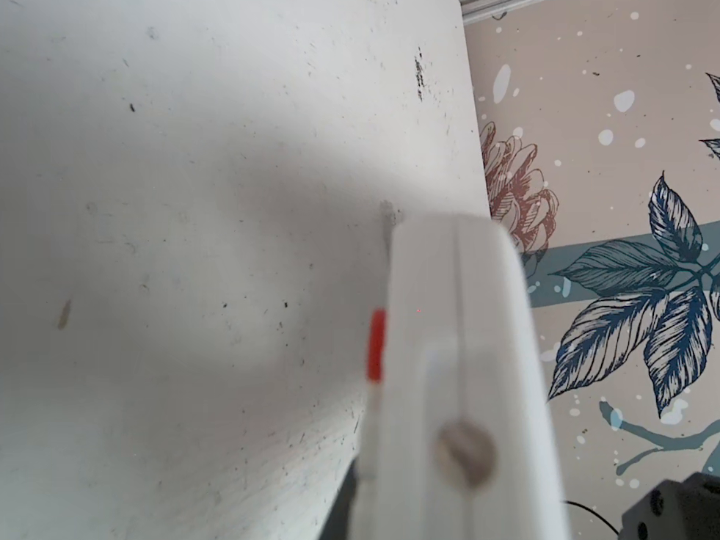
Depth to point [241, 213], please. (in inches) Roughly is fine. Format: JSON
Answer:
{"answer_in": 9}
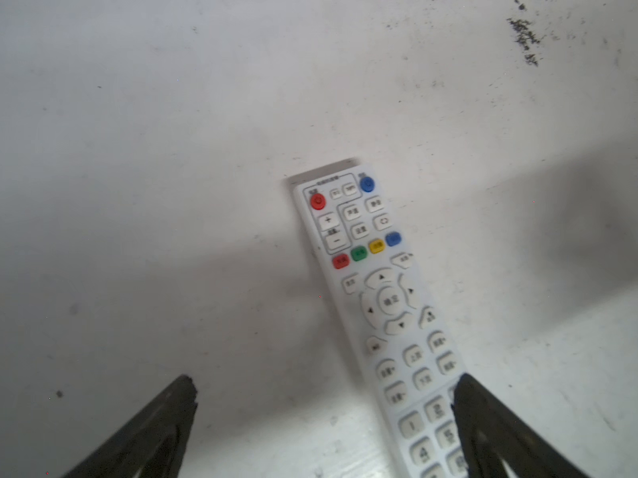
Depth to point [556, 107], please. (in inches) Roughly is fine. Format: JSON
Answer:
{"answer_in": 8}
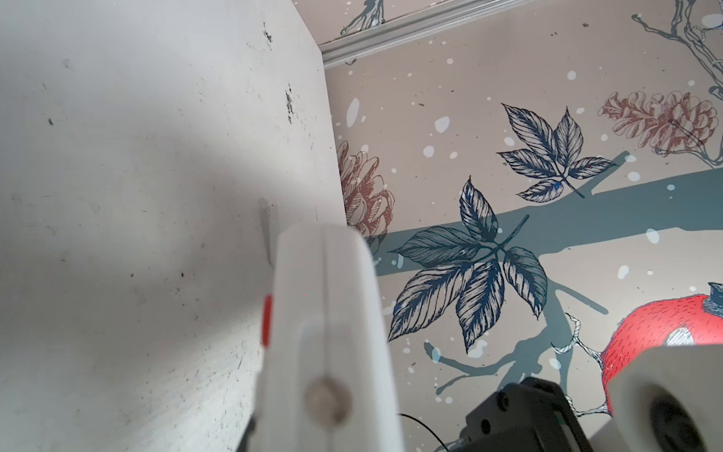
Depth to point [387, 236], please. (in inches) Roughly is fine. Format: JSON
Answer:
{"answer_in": 33}
